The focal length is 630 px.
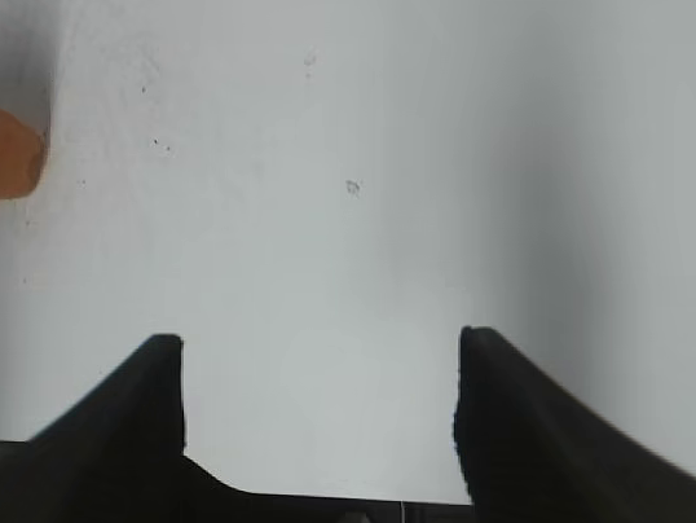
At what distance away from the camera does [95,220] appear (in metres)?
0.409

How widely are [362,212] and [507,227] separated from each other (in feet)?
0.281

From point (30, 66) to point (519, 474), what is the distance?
436 mm

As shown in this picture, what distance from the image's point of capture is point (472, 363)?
10.8 cm

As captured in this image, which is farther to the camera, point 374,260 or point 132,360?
point 374,260

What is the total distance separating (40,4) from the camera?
1.377 ft

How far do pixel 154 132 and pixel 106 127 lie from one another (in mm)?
33

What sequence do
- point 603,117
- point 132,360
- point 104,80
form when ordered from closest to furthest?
point 132,360 → point 603,117 → point 104,80

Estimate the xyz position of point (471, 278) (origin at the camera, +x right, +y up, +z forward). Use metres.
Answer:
(0.073, -0.010, 0.376)

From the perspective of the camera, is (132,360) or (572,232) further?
(572,232)

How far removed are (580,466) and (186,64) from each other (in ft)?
1.258

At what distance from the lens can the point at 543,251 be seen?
1.217 ft

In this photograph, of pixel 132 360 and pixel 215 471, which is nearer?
pixel 132 360

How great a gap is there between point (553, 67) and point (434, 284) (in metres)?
0.143

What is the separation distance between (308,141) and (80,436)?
32.5cm

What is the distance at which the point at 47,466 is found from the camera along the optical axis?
75mm

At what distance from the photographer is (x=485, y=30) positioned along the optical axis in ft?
1.244

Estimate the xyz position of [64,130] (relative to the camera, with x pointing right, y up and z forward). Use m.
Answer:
(-0.188, 0.087, 0.414)

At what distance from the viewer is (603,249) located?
36.7 centimetres

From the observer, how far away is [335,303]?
0.387 meters

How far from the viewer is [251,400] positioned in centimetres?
39.2

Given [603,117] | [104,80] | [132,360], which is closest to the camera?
[132,360]

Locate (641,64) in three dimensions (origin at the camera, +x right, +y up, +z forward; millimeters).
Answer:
(166, 112, 367)
